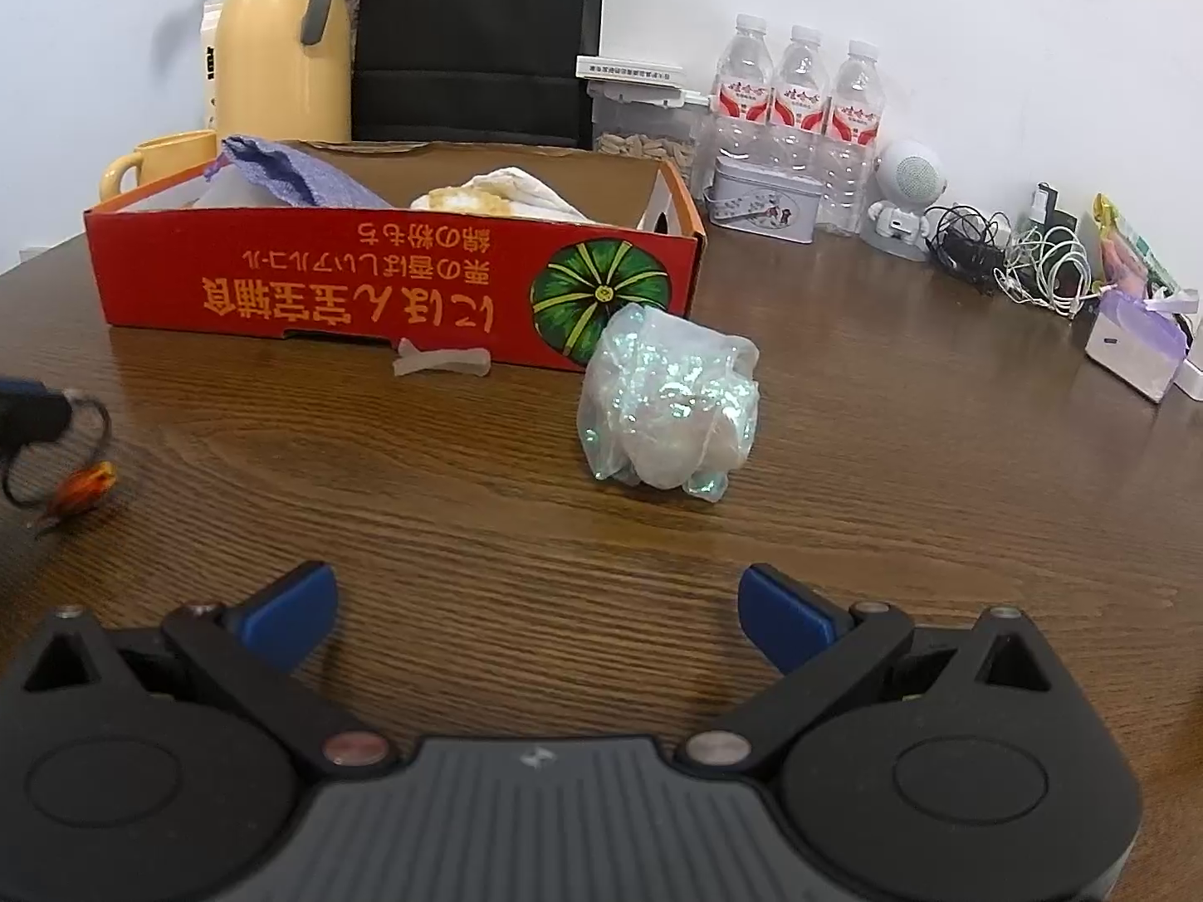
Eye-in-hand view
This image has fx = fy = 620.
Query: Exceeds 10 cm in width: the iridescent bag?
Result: no
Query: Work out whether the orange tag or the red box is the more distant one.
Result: the red box
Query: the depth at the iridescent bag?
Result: approx. 18.2 cm
